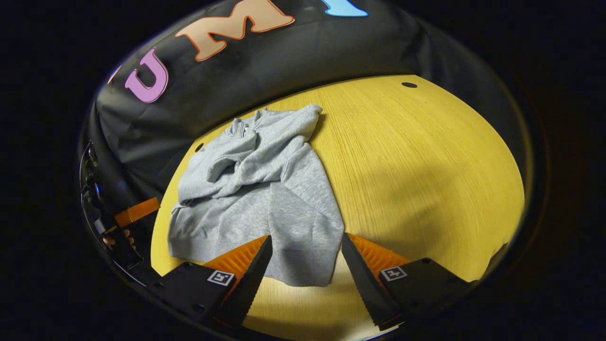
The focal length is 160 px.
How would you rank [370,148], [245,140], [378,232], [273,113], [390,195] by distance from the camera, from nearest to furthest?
[378,232] → [390,195] → [370,148] → [245,140] → [273,113]

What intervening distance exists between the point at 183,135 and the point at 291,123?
68.0 centimetres

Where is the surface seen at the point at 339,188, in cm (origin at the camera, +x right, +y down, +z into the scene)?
(5.2, 2.4, 21.4)

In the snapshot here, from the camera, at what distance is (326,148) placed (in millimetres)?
274

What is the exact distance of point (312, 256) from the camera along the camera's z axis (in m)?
0.16

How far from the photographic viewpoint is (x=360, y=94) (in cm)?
36.6

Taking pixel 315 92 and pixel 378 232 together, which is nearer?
pixel 378 232

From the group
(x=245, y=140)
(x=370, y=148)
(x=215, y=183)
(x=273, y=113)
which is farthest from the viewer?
(x=273, y=113)

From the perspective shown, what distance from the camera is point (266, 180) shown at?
24.1cm

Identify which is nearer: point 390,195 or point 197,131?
point 390,195

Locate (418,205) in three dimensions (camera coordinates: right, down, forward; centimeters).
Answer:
(15.0, 4.6, 15.2)

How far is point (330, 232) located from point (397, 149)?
7.17 inches

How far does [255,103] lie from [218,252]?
60.0 centimetres

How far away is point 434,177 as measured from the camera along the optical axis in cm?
16.2

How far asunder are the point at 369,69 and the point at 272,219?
2.145ft

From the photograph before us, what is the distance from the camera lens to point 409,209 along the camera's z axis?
155 mm

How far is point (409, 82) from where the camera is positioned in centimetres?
34.6

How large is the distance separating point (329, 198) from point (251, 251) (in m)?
0.13

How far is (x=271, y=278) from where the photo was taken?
0.517ft

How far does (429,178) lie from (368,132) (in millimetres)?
149

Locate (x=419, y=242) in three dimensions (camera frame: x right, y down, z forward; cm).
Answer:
(13.9, 9.2, 12.4)

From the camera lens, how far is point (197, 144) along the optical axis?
0.62 meters

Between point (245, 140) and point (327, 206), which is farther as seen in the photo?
point (245, 140)
